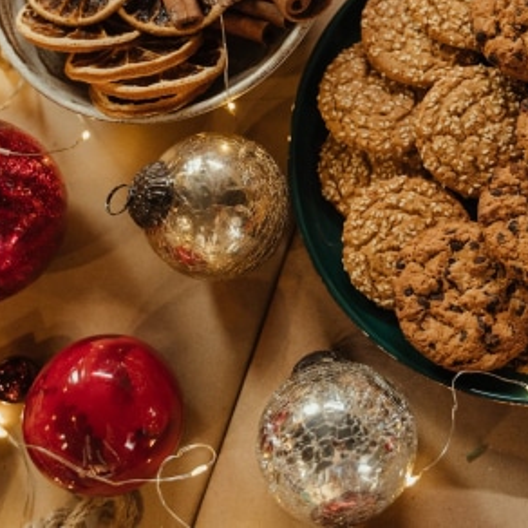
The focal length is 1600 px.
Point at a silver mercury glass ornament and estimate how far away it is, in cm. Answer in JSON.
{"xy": [210, 205], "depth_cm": 78.7}
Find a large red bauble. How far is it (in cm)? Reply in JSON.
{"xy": [103, 416], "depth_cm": 79.4}
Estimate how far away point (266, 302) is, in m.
0.866
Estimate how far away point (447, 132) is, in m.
0.790
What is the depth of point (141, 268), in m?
0.872
